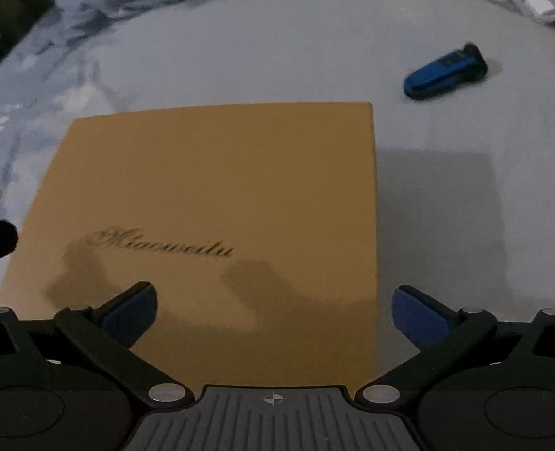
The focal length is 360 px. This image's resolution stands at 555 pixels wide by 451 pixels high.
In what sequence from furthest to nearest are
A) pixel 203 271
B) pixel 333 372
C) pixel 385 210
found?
pixel 385 210, pixel 203 271, pixel 333 372

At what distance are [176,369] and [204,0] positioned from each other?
2.584 ft

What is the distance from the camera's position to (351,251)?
0.219 m

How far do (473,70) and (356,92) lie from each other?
0.585 ft

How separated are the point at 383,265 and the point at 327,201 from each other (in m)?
0.127

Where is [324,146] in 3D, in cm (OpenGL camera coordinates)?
(3.4, 5.8, -26.2)

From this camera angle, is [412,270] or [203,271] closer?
[203,271]

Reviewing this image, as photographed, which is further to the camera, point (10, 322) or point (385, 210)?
point (385, 210)

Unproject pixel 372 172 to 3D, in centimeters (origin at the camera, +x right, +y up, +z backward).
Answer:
(6.6, 3.6, -24.6)

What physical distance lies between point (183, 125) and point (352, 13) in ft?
1.531

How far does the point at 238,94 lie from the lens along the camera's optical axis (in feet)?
1.628

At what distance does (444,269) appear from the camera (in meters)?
0.318

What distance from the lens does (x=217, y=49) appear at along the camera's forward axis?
1.882 feet

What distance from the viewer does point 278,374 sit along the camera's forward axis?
0.619 ft

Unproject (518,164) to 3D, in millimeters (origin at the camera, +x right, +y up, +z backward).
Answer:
(288, 69, -360)

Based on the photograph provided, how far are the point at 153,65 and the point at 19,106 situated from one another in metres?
0.343

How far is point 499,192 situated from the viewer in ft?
1.139

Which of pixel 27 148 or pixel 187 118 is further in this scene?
pixel 27 148

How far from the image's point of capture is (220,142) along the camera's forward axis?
0.277m

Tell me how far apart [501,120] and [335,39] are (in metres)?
0.297

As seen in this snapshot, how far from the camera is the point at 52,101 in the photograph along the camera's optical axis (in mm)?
599

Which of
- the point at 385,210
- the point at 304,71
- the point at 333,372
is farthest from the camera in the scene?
the point at 304,71

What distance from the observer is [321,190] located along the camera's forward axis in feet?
0.799
